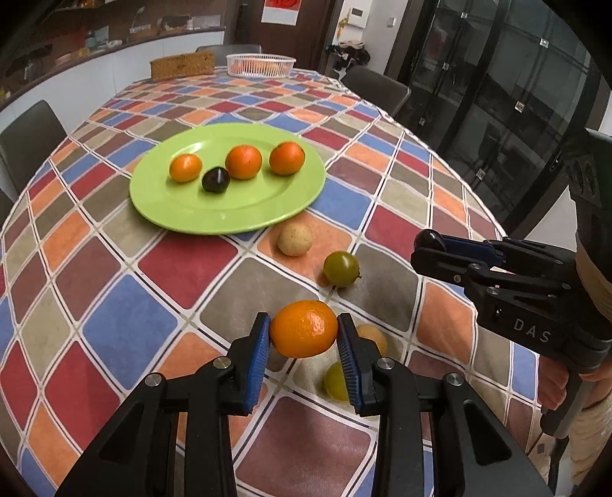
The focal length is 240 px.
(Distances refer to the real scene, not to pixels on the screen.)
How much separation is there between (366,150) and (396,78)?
1.719m

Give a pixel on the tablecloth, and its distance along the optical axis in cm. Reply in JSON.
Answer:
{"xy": [184, 264], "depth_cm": 17.1}

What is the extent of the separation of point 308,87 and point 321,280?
693 mm

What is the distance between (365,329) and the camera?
14.5 cm

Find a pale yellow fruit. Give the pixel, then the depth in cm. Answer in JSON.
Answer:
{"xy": [295, 239], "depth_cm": 18.1}

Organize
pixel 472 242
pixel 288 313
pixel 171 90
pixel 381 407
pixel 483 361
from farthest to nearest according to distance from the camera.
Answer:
pixel 171 90 → pixel 483 361 → pixel 472 242 → pixel 288 313 → pixel 381 407

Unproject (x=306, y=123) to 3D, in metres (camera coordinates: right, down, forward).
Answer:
(0.006, -0.249, 0.378)

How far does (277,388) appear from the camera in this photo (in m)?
0.132

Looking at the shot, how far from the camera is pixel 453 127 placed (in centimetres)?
105.3

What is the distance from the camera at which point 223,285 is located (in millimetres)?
168

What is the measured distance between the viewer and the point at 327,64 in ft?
5.407

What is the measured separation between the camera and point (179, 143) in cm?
24.8

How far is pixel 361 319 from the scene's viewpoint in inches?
6.76

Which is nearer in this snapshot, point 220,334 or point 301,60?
point 220,334

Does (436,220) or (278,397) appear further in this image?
(436,220)

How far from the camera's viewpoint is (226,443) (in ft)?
0.157

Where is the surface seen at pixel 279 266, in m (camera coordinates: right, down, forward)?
(-0.019, 0.005, 0.187)

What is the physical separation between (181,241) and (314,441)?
184 millimetres

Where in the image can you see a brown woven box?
[182, 65]

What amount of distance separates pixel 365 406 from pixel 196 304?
0.133 meters
